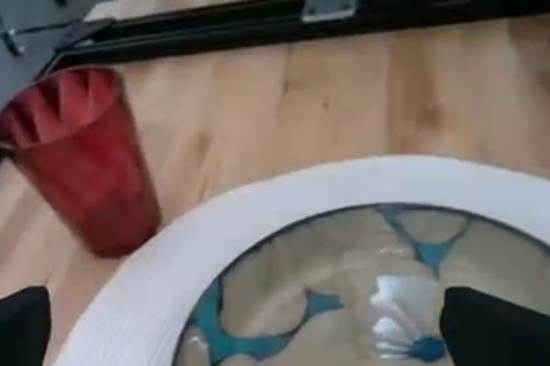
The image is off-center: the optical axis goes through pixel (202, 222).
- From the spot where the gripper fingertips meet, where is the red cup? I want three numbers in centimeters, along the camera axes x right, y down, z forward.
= [-7.7, -7.1, 21.1]
